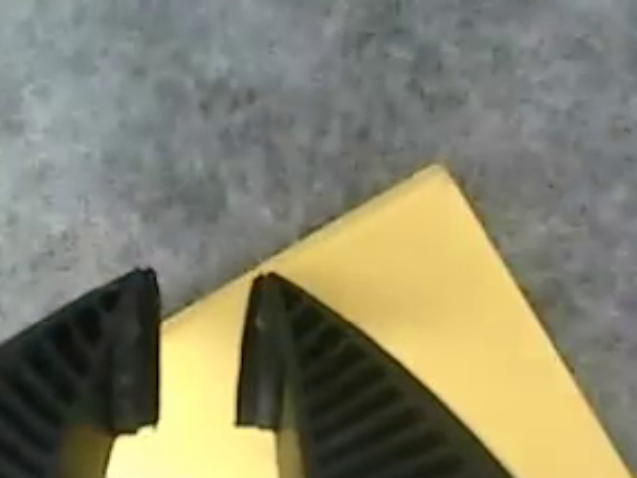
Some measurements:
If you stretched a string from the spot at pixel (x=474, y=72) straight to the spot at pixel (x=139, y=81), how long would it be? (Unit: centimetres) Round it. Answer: 4
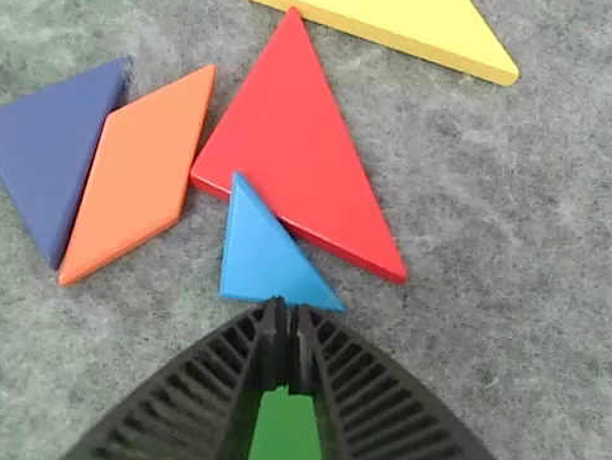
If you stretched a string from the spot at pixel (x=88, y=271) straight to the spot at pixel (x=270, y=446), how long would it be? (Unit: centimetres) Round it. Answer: 7
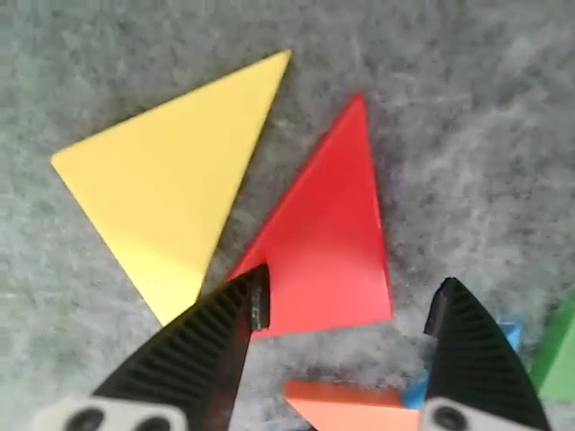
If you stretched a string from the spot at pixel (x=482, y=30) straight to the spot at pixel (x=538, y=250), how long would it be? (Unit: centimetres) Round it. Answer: 7
